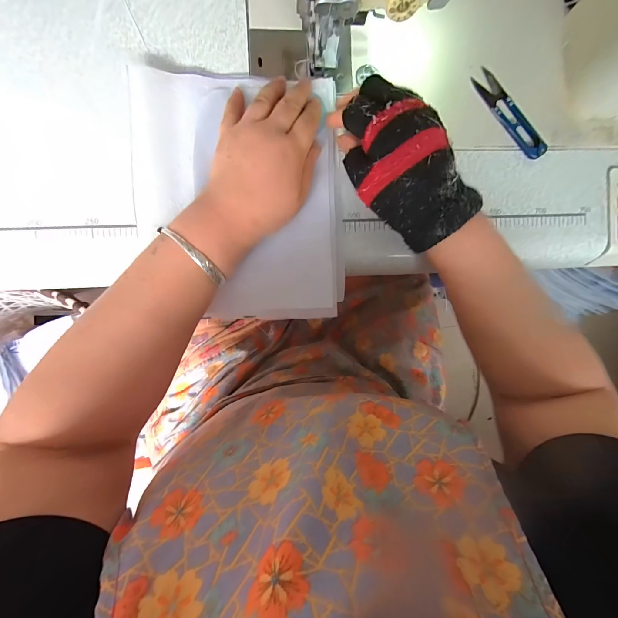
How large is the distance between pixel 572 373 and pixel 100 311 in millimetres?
375

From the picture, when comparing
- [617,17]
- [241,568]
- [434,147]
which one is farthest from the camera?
[617,17]

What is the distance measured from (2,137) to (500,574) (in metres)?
0.503

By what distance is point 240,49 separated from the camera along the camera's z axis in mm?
277

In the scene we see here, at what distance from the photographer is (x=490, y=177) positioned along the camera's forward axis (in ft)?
0.974

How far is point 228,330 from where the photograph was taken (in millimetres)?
407

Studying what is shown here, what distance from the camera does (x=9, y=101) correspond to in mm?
265

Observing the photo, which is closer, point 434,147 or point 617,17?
point 434,147

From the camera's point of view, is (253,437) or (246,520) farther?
(253,437)

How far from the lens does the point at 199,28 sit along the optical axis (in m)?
0.274

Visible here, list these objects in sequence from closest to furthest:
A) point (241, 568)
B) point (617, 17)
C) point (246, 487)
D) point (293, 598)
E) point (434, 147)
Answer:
point (293, 598) < point (241, 568) < point (246, 487) < point (434, 147) < point (617, 17)

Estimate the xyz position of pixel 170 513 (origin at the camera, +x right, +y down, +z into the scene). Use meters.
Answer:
(-0.083, 0.123, 0.173)

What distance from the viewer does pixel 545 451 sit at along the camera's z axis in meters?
0.230

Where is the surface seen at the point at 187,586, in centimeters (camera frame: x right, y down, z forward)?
(-6.0, 13.6, 14.1)

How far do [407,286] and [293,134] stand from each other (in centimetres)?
28.8

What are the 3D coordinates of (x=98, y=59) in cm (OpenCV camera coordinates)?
(-19.6, -23.2, 26.6)

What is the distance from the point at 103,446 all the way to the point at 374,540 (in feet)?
0.649

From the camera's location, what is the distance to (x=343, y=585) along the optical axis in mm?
124

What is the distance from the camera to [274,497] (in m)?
0.168

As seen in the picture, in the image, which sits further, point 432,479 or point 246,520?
point 432,479

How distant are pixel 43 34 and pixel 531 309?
49.9 cm

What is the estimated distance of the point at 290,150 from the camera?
0.780 feet

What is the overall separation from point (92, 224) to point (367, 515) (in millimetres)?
324
